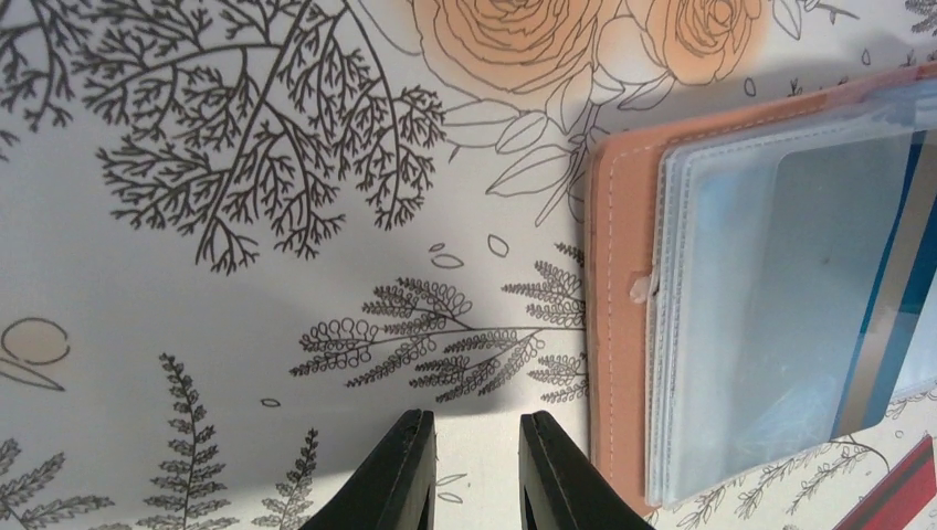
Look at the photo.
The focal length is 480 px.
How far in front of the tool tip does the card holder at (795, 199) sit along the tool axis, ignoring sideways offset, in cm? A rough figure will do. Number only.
3
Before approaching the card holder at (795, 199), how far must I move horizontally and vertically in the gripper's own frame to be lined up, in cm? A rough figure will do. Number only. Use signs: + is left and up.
[-7, 4]
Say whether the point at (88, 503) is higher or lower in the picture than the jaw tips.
lower
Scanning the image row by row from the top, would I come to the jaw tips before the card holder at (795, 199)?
no
